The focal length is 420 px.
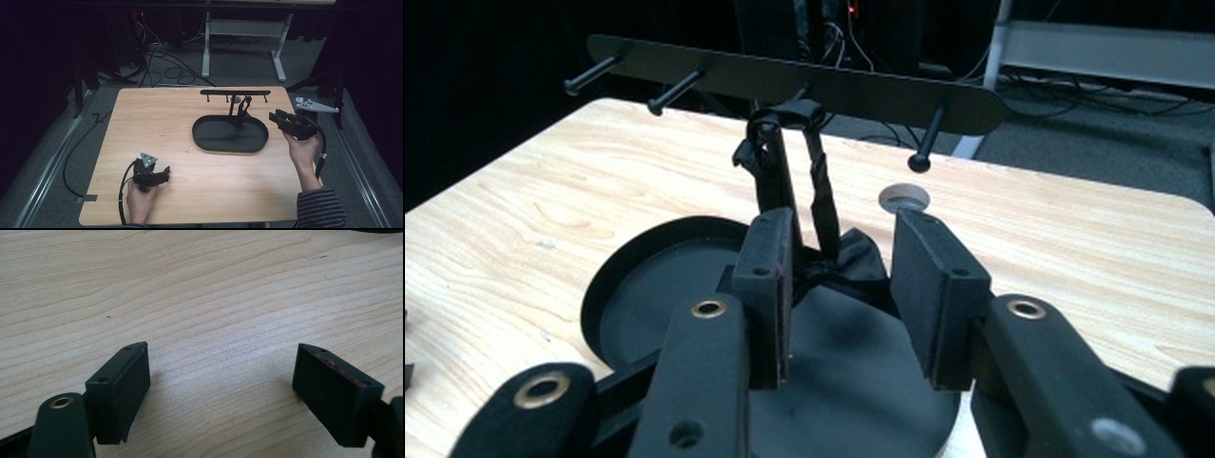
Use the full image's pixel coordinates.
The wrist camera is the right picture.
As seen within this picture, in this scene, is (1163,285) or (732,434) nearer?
(732,434)

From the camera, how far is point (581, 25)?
1.248m

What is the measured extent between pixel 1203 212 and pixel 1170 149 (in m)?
1.371

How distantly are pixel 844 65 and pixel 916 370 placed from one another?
178.3cm

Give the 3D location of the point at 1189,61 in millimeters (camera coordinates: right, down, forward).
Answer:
(1119, -495, 1213)

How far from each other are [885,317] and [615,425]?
0.268 meters

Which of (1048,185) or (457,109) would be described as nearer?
(1048,185)

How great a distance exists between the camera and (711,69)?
0.225 metres

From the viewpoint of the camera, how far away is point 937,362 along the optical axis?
82mm

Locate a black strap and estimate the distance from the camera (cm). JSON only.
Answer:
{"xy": [820, 181], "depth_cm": 22.1}

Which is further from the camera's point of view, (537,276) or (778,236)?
(537,276)

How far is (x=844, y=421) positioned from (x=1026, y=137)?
5.068 ft

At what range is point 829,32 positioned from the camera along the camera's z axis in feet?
5.863

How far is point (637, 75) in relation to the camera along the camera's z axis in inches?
10.15

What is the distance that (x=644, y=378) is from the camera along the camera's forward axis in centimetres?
6.8

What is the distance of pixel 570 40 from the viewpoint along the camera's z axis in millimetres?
1224

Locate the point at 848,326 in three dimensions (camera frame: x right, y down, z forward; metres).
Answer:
(0.031, 0.073, 0.310)

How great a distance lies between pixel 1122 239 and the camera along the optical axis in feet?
1.121
